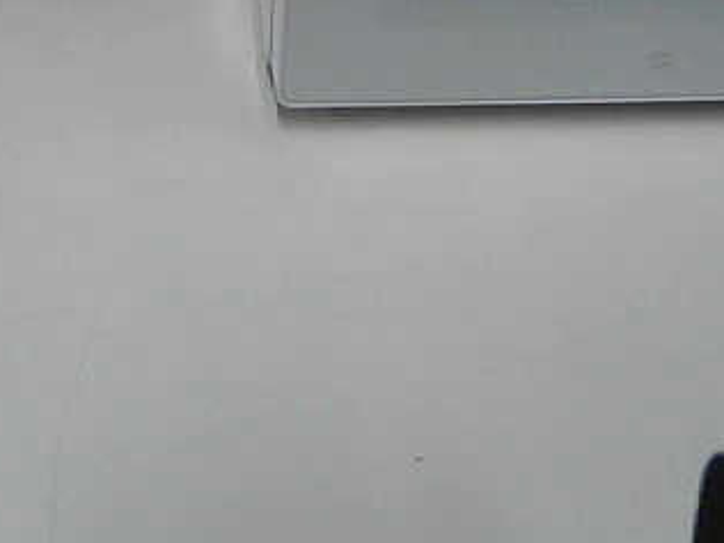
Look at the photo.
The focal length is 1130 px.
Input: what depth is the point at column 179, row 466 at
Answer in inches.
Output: 16.2 in, roughly.
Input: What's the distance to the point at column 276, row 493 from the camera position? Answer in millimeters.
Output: Maybe 410 mm.
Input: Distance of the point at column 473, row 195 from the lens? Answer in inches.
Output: It's about 20.7 in away.
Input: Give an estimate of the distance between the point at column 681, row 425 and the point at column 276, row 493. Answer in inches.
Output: 6.3 in
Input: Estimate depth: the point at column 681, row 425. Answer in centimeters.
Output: 45.0 cm or so.
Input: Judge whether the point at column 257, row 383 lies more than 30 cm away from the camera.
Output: yes
